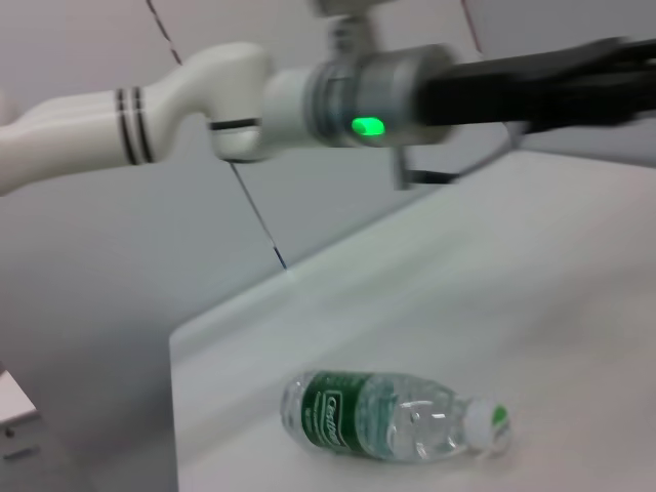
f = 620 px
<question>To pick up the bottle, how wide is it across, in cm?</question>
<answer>6.1</answer>
